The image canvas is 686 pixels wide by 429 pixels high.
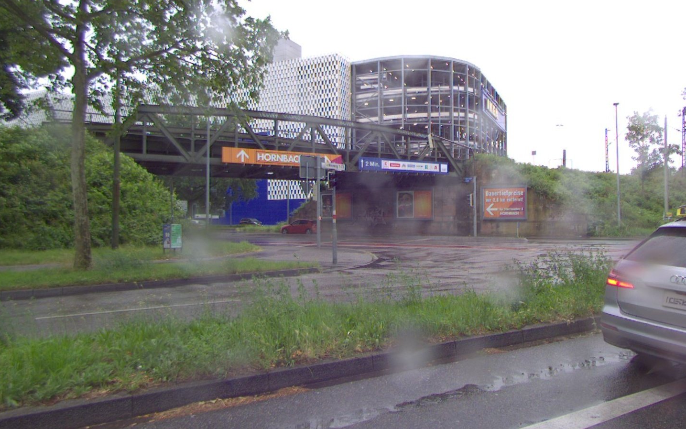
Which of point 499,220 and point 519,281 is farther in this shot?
point 499,220

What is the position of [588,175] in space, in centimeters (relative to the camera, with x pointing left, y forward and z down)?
(-2520, 4673, -388)

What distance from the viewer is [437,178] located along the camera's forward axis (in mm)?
44220

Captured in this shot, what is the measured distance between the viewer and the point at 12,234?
66.9 feet

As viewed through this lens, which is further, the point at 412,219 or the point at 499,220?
the point at 412,219

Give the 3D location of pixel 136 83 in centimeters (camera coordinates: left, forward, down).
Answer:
(592, 1392, -362)

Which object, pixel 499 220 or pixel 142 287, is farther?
pixel 499 220

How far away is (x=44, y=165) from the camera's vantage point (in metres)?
24.5

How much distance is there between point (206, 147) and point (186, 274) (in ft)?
76.2

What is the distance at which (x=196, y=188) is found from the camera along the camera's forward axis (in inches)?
2488

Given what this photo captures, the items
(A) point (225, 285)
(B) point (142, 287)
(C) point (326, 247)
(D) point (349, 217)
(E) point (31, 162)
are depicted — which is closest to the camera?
(B) point (142, 287)

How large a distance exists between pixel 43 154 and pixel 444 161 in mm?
29018

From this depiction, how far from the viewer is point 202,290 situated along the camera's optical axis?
12.2 m

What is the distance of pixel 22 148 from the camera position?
82.5 feet

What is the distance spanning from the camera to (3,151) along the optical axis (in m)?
25.1

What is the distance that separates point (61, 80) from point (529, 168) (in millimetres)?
36667

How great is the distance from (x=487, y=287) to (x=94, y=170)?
77.5ft

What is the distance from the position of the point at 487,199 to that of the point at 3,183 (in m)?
33.3

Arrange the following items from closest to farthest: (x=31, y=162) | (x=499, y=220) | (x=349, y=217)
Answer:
(x=31, y=162) → (x=499, y=220) → (x=349, y=217)

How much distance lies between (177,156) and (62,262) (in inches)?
811

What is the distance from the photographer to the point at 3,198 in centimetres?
2218

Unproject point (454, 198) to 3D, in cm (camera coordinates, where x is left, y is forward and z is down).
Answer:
(-1017, 4197, -138)

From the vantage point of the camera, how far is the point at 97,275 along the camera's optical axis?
10867 millimetres
